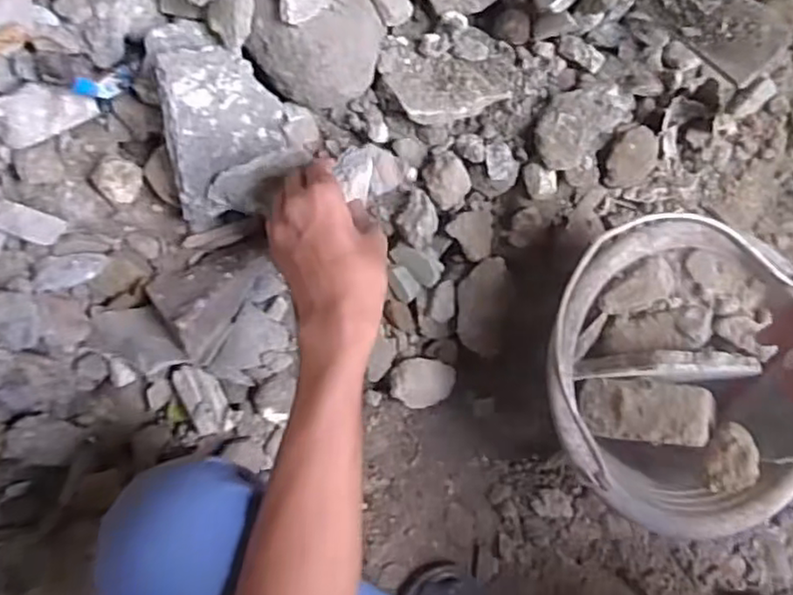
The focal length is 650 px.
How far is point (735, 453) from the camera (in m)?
0.52
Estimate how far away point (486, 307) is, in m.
0.60
